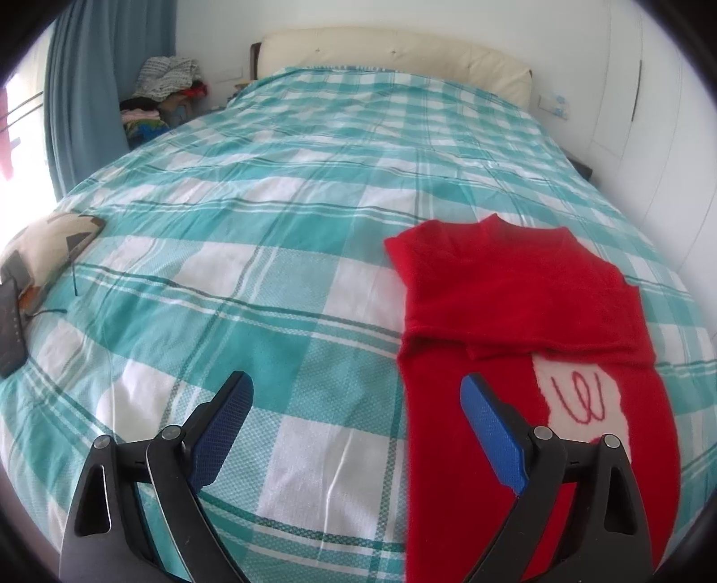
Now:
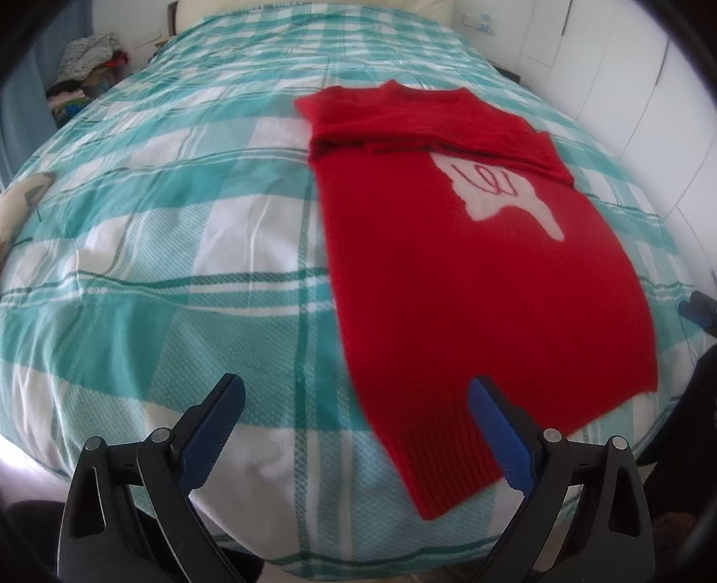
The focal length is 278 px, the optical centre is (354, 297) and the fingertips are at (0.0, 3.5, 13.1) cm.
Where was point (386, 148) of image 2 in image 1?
[490, 355]
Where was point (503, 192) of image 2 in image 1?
[593, 416]
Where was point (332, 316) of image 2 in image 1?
out of view
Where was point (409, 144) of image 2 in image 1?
[515, 350]
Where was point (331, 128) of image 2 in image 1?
[432, 314]
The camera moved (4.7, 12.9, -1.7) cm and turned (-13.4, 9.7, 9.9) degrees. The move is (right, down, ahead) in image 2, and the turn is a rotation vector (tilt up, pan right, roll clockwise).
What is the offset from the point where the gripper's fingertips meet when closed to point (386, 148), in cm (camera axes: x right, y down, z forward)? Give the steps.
In image 1: (490, 355)
Lens distortion: too large to triangulate
Depth by eye ≈ 24.9 cm
Right of the camera ≈ 3.2 cm
Down from the camera ≈ -15.0 cm
Offset = (right, down, depth) − fingertips = (3.2, -15.0, 24.9) − (0.0, 3.5, 13.1) = (3.2, -18.5, 11.8) cm
Would the fingertips close on that exact spot? no
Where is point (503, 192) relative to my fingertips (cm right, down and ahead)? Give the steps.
In image 1: (593, 416)
Lens distortion: too large to triangulate
Depth by eye ≈ 23.0 cm
Right of the camera ≈ 14.7 cm
Down from the camera ≈ -10.4 cm
Offset = (right, down, depth) − fingertips = (14.7, -10.4, 23.0) − (0.0, 3.5, 13.1) = (14.7, -13.9, 9.9) cm
Would the fingertips close on that exact spot? no
